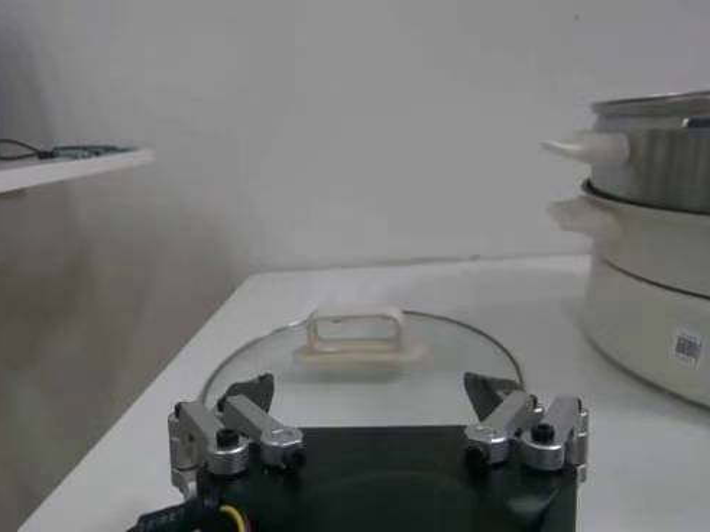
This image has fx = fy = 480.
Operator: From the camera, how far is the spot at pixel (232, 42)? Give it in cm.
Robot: Approximately 68.4 cm.
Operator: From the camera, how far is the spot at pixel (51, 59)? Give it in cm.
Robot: Approximately 72.1 cm.
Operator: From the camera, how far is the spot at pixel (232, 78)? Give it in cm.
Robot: Approximately 69.9 cm.
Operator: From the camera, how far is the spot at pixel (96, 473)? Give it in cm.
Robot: Approximately 34.5 cm.
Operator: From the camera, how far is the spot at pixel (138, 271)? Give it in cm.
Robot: Approximately 81.2 cm.
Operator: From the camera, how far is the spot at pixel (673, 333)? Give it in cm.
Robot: Approximately 34.9 cm.
